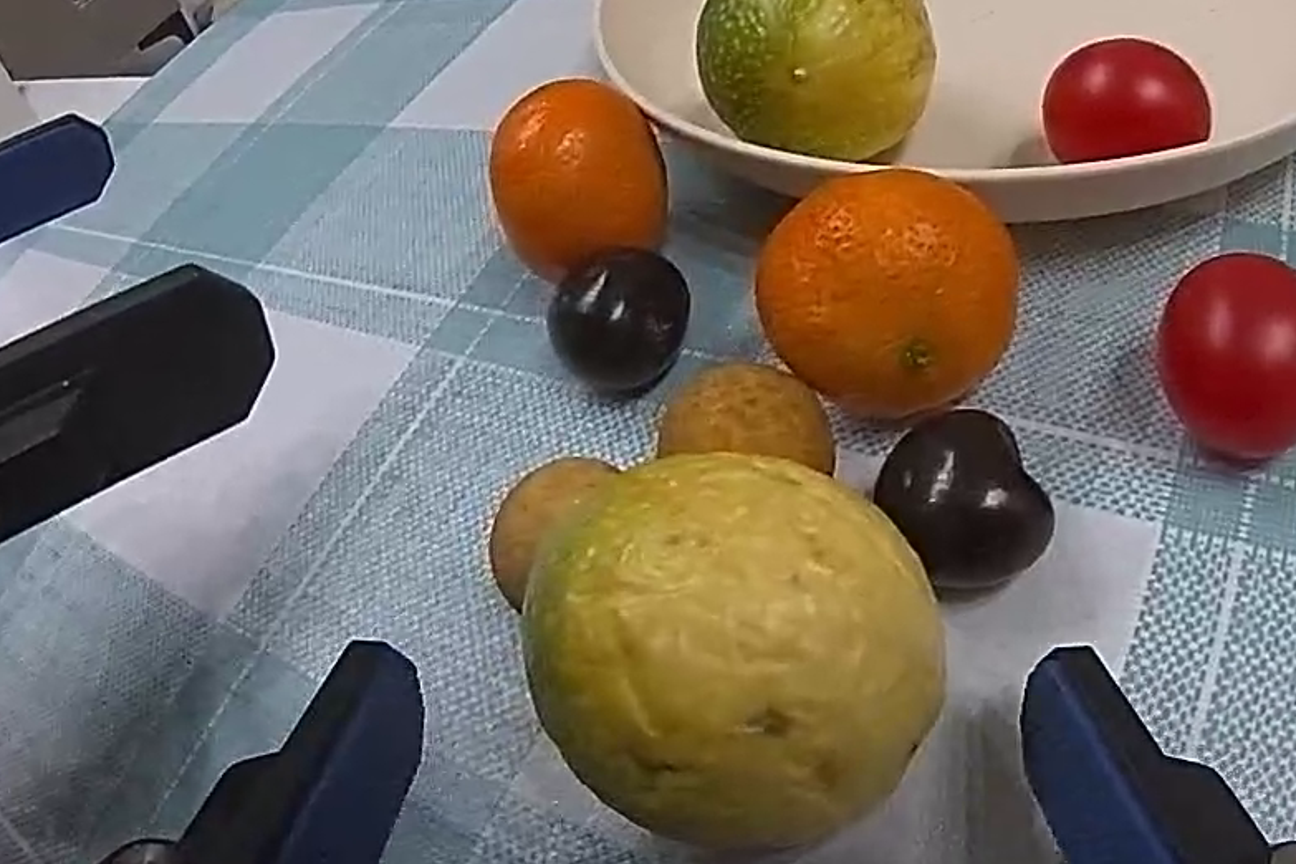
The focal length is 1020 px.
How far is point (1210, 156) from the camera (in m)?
0.15
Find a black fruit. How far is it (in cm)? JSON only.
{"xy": [960, 487], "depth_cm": 13.3}
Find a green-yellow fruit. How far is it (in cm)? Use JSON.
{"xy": [730, 628], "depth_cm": 10.1}
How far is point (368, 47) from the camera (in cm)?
33.4
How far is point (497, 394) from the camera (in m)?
0.20
